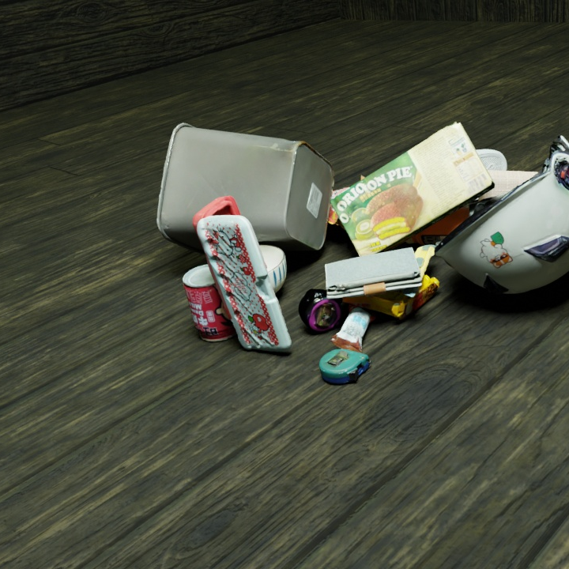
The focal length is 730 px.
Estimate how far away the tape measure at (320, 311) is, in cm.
100.5
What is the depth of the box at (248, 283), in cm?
96.3
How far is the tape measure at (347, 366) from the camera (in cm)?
91.1
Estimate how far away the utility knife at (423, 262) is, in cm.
104.8
